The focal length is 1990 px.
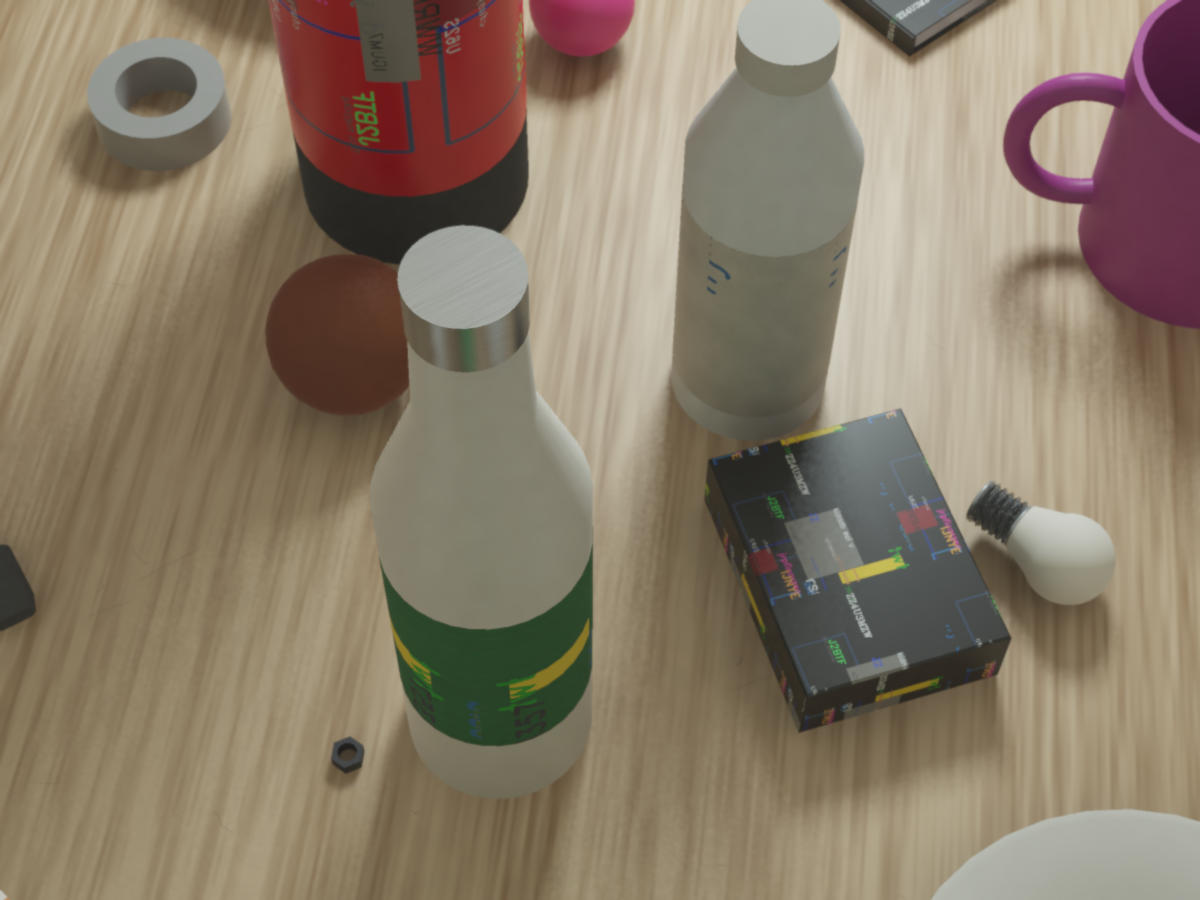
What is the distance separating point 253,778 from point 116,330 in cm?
19.0

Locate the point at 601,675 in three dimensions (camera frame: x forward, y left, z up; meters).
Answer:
(0.658, -0.001, -0.075)

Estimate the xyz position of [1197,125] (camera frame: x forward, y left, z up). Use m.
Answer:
(0.762, -0.229, 0.124)

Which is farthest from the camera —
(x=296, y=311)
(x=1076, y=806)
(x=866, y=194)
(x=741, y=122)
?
(x=866, y=194)

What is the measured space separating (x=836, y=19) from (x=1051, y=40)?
0.27 metres

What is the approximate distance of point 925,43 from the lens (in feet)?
2.67

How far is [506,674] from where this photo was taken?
1.842 ft

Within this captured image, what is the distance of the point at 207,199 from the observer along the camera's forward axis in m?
0.77

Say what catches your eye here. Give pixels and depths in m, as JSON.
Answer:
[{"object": "ball", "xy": [340, 335], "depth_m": 0.670}, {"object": "bulb", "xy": [1048, 545], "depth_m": 0.654}]

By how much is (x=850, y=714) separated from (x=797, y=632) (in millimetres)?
35

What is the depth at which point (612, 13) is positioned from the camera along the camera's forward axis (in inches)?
30.80

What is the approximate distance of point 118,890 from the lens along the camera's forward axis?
61.7cm

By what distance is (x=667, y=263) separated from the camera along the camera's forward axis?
0.75 metres

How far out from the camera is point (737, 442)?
709mm

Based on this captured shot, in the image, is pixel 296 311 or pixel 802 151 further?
pixel 296 311

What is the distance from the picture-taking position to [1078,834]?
610mm

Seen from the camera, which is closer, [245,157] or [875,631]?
[875,631]

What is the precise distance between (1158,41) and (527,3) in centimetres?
26.0
